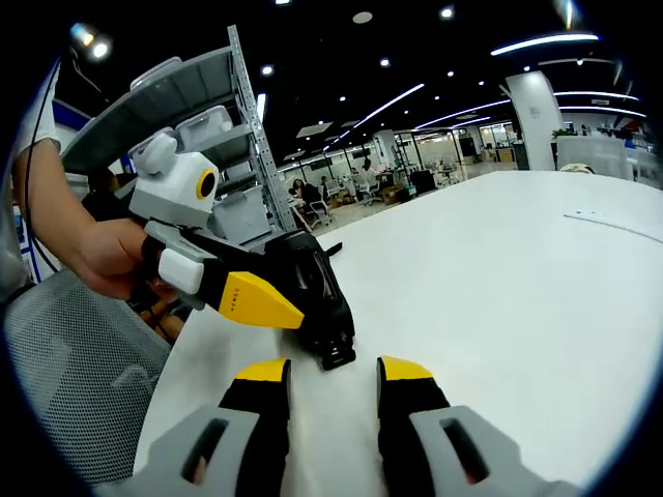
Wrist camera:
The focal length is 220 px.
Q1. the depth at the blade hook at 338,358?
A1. The blade hook at 338,358 sits about 13.5 cm away.

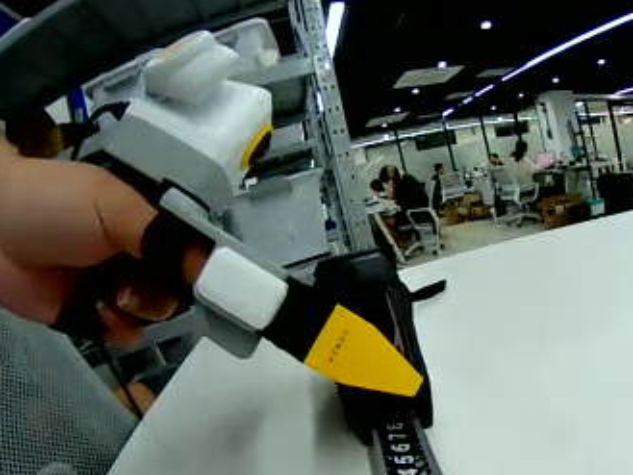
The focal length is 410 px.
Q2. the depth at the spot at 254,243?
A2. The spot at 254,243 sits about 121.5 cm away.

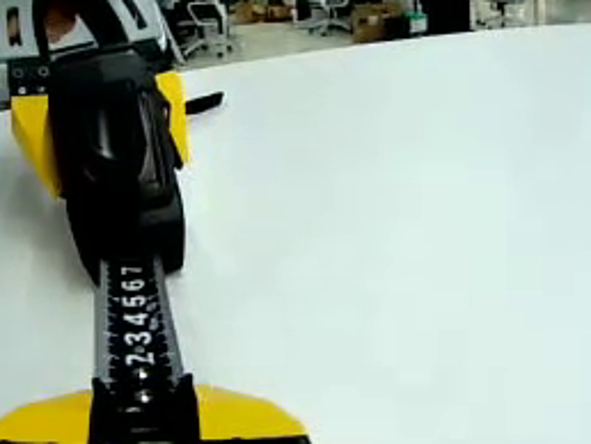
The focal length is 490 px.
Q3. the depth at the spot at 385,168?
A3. The spot at 385,168 sits about 26.6 cm away.

